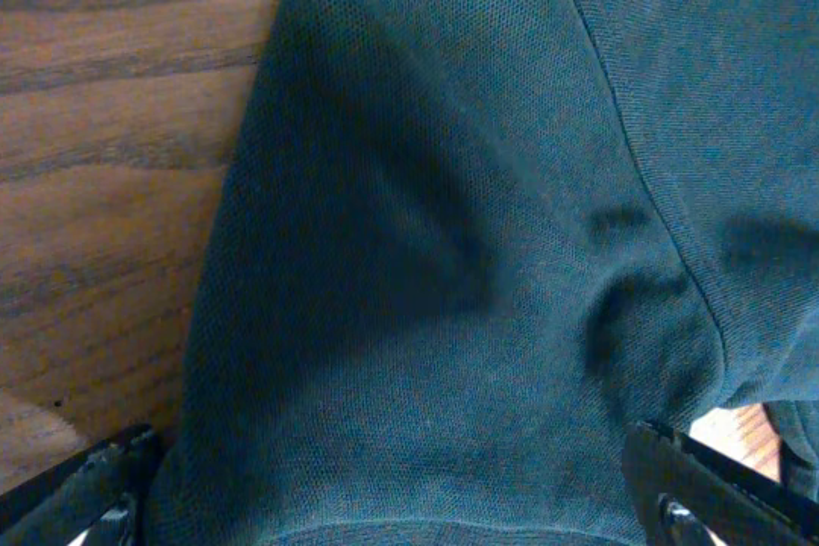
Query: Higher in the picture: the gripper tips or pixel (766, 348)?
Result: pixel (766, 348)
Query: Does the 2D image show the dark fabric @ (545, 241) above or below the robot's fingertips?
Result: above
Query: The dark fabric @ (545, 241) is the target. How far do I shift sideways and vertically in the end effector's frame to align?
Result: 4.0 cm right, then 2.3 cm up
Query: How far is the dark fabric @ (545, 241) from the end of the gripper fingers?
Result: 6.8 cm
